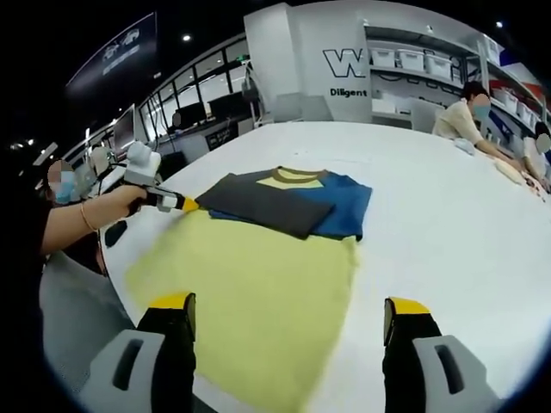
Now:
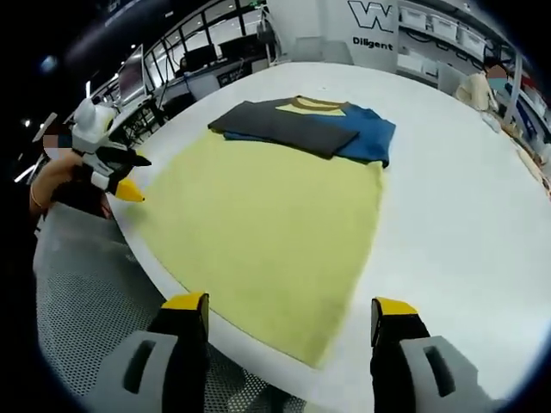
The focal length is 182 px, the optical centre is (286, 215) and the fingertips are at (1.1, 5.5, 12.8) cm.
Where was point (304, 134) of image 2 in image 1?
[282, 213]
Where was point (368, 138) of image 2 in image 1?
[343, 211]
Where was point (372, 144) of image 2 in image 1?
[346, 217]
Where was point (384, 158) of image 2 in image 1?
[357, 232]
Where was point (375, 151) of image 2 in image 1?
[349, 225]
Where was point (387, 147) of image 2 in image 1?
[362, 218]
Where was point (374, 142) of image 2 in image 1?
[348, 214]
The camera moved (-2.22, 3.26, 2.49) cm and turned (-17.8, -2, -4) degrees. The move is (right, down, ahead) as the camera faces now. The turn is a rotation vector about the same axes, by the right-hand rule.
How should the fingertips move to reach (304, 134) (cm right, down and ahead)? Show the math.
Match in image 1: (282, 213)
Lens distortion: too large to triangulate
Depth by eye ≈ 27.2 cm
Right of the camera ≈ 3.0 cm
Down from the camera ≈ -13.1 cm
Offset = (right, down, depth) - fingertips = (3.0, -13.1, 27.2) - (1.1, 5.5, 12.8) = (1.9, -18.6, 14.4) cm
Would closing now pinch that exact spot? no
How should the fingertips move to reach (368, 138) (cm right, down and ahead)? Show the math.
Match in image 1: (343, 211)
Lens distortion: too large to triangulate
Depth by eye ≈ 24.7 cm
Right of the camera ≈ 12.9 cm
Down from the camera ≈ -12.1 cm
Offset = (right, down, depth) - fingertips = (12.9, -12.1, 24.7) - (1.1, 5.5, 12.8) = (11.8, -17.6, 11.9) cm
Would closing now pinch that exact spot? no
